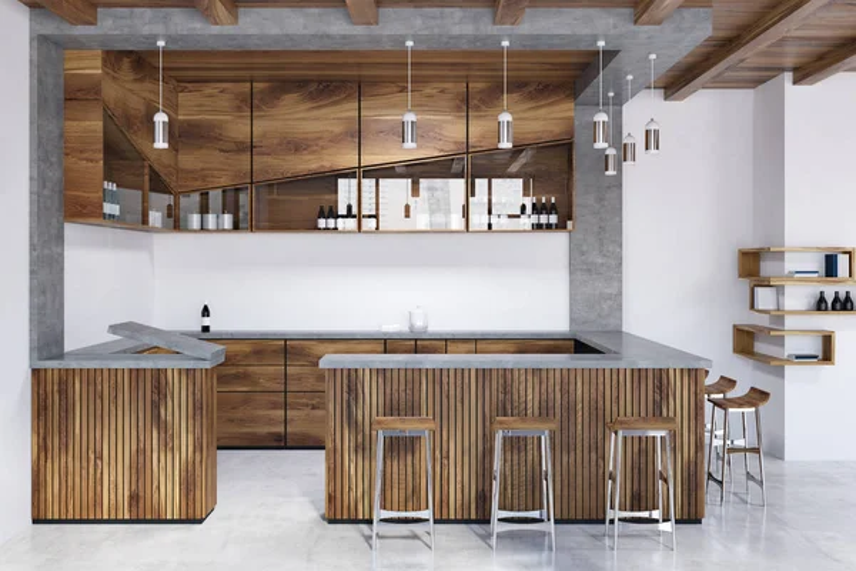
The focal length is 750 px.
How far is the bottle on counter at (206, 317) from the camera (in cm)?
663.7
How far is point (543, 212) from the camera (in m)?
6.480
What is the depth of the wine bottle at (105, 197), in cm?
485.9
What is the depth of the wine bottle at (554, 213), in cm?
653.9
